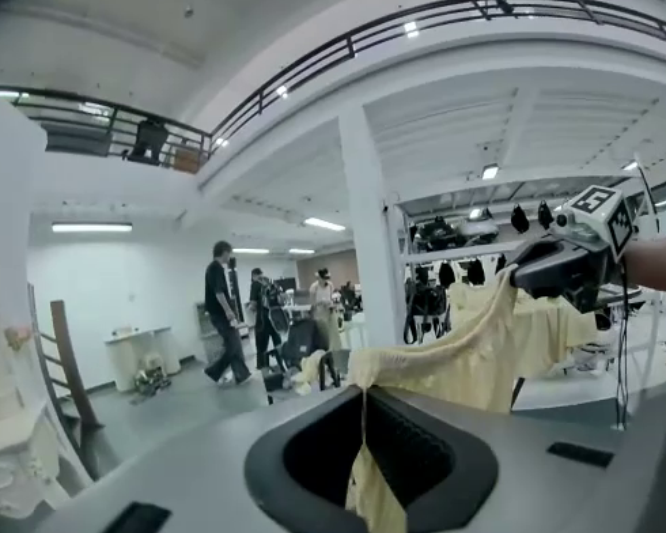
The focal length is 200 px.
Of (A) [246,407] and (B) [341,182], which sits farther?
(B) [341,182]

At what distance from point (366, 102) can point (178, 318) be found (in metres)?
3.981

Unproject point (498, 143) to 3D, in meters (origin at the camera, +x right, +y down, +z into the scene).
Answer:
(2.120, -1.710, 2.022)

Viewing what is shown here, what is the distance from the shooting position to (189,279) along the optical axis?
11.197 feet

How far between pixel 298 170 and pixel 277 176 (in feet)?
1.004

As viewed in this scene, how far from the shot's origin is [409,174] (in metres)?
3.036

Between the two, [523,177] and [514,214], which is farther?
[514,214]

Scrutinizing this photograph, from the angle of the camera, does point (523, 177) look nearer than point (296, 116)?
Yes

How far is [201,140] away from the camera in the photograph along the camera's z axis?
9.279 feet

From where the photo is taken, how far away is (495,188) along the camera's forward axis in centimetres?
122.9

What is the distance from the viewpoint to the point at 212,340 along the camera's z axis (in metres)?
3.492

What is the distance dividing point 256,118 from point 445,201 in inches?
80.76

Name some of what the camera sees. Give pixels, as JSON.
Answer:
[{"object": "cloth", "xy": [373, 506]}]

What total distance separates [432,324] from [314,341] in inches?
32.25

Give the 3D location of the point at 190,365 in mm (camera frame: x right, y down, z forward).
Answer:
(-2479, 1618, 2985)

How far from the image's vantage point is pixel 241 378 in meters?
2.272

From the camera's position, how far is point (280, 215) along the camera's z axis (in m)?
4.021

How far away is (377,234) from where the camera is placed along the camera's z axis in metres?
1.345
